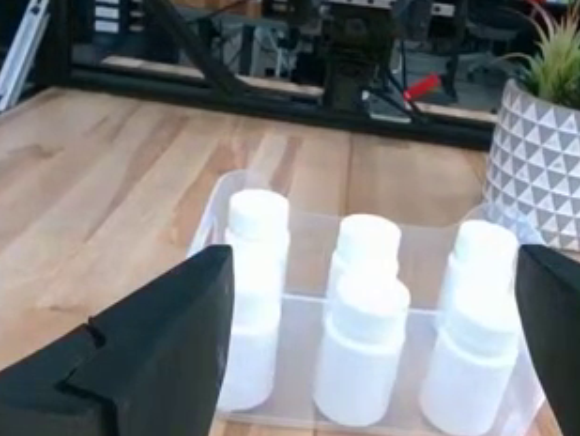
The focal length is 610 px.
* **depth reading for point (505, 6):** 326 centimeters.
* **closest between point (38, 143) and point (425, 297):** Point (425, 297).
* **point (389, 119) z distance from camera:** 74 centimeters.
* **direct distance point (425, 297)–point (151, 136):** 37 centimeters.
